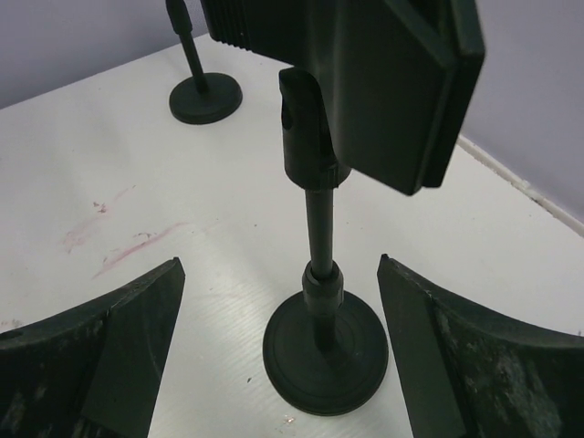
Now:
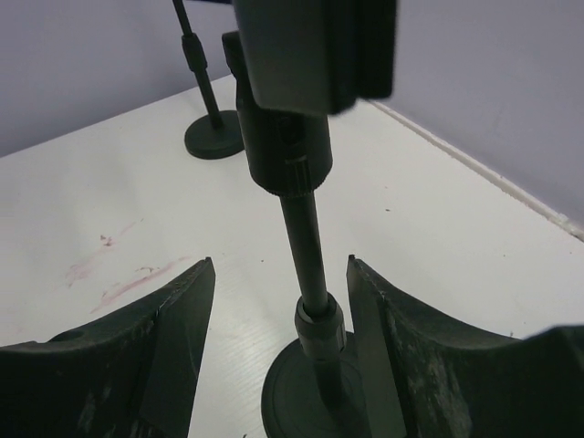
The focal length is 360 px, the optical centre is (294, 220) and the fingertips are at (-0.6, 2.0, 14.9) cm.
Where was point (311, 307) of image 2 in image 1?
[319, 272]
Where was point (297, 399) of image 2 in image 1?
[295, 346]
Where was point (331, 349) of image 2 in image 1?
[332, 306]
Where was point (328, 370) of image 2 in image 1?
[325, 323]
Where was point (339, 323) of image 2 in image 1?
[341, 285]
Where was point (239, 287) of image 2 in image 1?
[235, 250]
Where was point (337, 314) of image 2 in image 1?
[339, 278]
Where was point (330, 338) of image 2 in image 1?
[333, 297]
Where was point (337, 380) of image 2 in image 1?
[332, 332]
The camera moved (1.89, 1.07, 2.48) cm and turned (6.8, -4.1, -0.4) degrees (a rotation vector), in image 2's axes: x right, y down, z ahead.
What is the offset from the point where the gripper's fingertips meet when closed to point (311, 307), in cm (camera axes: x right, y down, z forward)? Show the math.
Same point in image 1: (319, 272)
Lens distortion: small
With the camera's turn undone = (319, 272) rotated by (-6.8, 4.1, 0.4) degrees = (346, 317)
Disparity in x = 346 - 311 = 35 px
Pixels from centre = 346 - 294 = 52 px
Depth = (focal length * move right - pixels from centre * move ahead) / disparity = (360 * 1.89 - 52 * 2.48) / 35 = (680.4 - 128.96) / 35 = 551.44 / 35 = 15.8 cm
Right of the camera = (x - centre x) * depth / focal length = (311 - 294) * 15.8 / 360 = 0.7 cm
Down from the camera = (y - centre y) * depth / focal length = (307 - 220) * 15.8 / 360 = 3.8 cm
From the fingertips = (right, down, depth) - fingertips = (0.7, 3.8, 15.8) - (-0.6, 2.0, 14.9) = (1.3, 1.8, 0.9) cm
Between the fingers? maybe
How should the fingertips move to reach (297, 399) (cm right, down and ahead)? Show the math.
Same point in image 1: (295, 346)
Lens distortion: small
With the camera's turn undone = (295, 346) rotated by (-6.8, 4.1, 0.4) degrees = (320, 397)
Disparity in x = 320 - 297 = 23 px
Pixels from centre = 320 - 294 = 26 px
Depth = (focal length * move right - pixels from centre * move ahead) / disparity = (360 * 1.89 - 26 * 2.48) / 23 = (680.4 - 64.48) / 23 = 615.92 / 23 = 26.8 cm
Right of the camera = (x - centre x) * depth / focal length = (297 - 294) * 26.8 / 360 = 0.2 cm
Down from the camera = (y - centre y) * depth / focal length = (399 - 220) * 26.8 / 360 = 13.3 cm
From the fingertips = (right, down, depth) - fingertips = (0.2, 13.3, 26.8) - (-0.6, 2.0, 14.9) = (0.8, 11.3, 11.9) cm
Between the fingers? no
